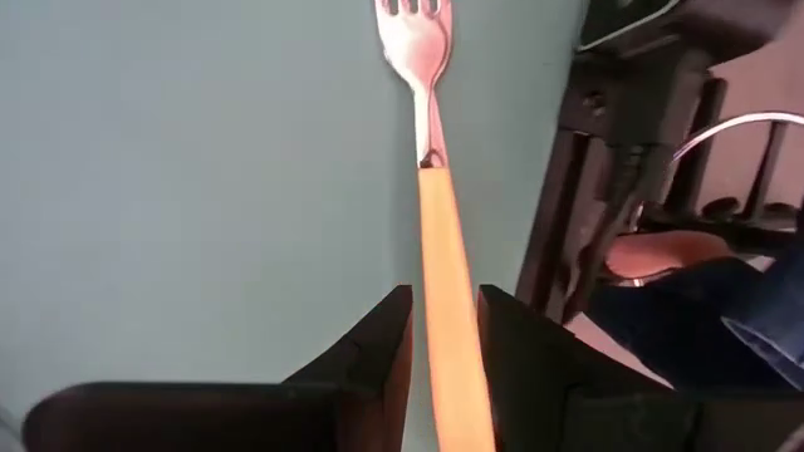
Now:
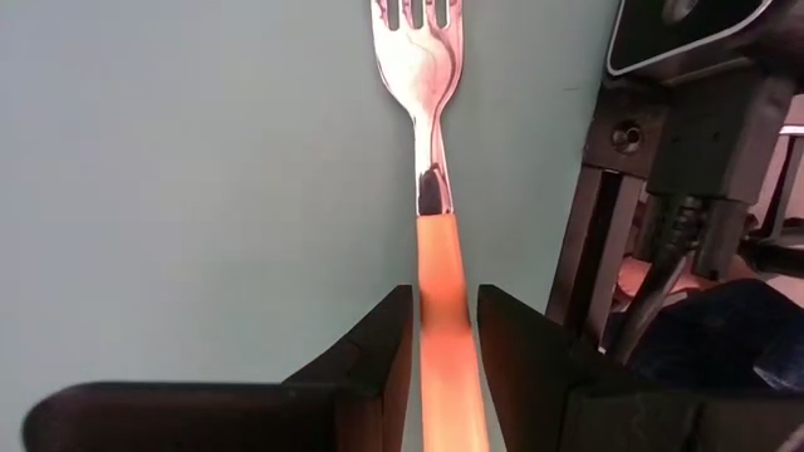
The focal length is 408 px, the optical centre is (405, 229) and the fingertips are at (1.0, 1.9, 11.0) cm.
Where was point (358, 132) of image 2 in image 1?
[366, 107]
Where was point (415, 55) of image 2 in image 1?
[412, 35]
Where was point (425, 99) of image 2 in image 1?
[421, 73]
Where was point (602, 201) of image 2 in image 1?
[574, 158]
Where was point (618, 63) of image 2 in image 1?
[584, 40]
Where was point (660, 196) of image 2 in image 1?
[614, 147]
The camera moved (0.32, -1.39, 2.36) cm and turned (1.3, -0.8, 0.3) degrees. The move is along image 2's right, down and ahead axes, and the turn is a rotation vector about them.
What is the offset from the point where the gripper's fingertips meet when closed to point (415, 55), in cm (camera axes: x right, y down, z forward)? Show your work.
In image 1: (412, 35)
Lens distortion: small, but there's too little parallax to triangulate reliably
Estimated depth ≈ 10.5 cm
Right of the camera = (x - centre x) × depth / focal length = (415 - 405) × 10.5 / 408 = 0.3 cm
Down from the camera = (y - centre y) × depth / focal length = (55 - 229) × 10.5 / 408 = -4.5 cm
Offset = (right, down, depth) - fingertips = (0.3, -4.5, 10.5) - (1.0, 1.9, 11.0) = (-0.7, -6.4, -0.5) cm
Would the fingertips close on that exact spot? no
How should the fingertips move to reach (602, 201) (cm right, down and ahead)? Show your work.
In image 1: (574, 158)
Lens distortion: small
Without the rotation = (574, 158) rotated by (-1.3, 0.8, -0.3) degrees = (580, 166)
Shift in y = 166 - 201 = -35 px
Pixels from centre = 166 - 229 = -63 px
Depth = (focal length × move down - pixels from centre × move ahead) / shift = (408 × (-1.39) - (-63) × 2.36) / (-35) = (-567.12 - (-148.68)) / (-35) = -418.44 / (-35) = 12.0 cm
Right of the camera = (x - centre x) × depth / focal length = (602 - 405) × 12.0 / 408 = 5.8 cm
Down from the camera = (y - centre y) × depth / focal length = (201 - 229) × 12.0 / 408 = -0.8 cm
Offset = (right, down, depth) - fingertips = (5.8, -0.8, 12.0) - (1.0, 1.9, 11.0) = (4.8, -2.7, 1.0) cm
Would the fingertips close on that exact spot? no
